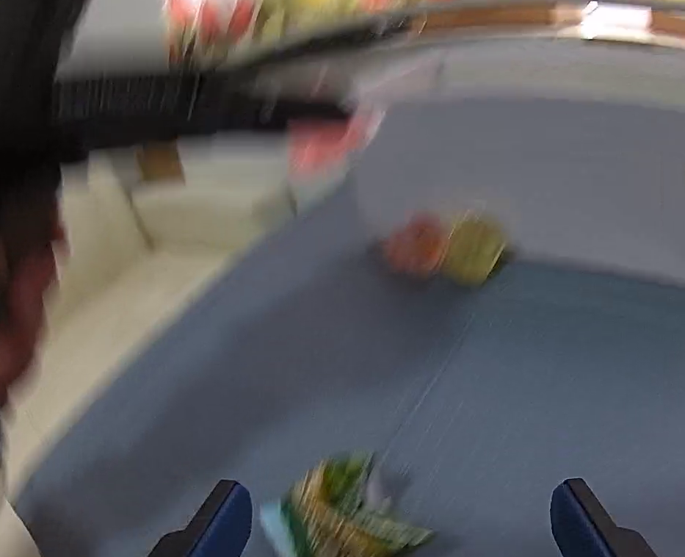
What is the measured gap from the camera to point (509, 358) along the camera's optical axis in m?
0.24

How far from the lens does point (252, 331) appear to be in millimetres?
330

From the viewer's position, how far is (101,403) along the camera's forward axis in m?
0.32

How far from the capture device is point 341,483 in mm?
171

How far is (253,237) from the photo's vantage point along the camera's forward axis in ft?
3.26

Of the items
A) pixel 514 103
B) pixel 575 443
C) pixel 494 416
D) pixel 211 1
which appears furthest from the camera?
pixel 211 1

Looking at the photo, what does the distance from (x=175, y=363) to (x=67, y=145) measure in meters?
0.26

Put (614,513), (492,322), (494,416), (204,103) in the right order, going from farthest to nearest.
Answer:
(492,322) > (494,416) > (614,513) > (204,103)

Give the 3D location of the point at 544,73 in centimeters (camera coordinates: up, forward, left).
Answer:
(21.4, 38.6, -18.9)

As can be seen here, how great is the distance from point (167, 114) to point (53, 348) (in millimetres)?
1134

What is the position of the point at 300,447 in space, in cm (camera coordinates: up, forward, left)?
(-9.0, 23.1, 2.4)

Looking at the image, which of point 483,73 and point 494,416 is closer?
point 494,416

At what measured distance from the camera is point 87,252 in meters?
1.13

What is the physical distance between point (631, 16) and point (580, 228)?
623mm

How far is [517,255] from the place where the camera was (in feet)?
0.99

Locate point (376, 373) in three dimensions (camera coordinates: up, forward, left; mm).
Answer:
(-56, 260, -20)

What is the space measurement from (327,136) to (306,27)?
58.1cm

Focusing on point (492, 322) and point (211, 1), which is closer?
point (492, 322)

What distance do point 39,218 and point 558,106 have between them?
0.26 m

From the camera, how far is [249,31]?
0.70 meters

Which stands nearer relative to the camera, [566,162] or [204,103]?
[204,103]

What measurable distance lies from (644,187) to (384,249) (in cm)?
20.8

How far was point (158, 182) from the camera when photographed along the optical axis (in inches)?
51.19
